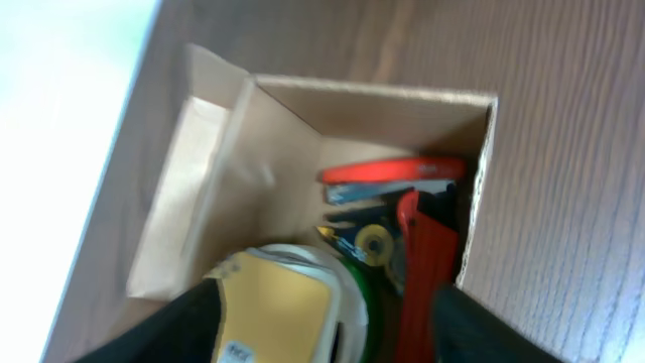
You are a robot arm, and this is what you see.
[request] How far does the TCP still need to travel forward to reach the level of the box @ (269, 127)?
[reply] 14.2 cm
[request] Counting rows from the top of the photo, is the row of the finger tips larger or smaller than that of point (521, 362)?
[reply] Smaller
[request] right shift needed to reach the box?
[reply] No
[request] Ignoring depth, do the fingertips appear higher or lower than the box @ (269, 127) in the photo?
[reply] Lower
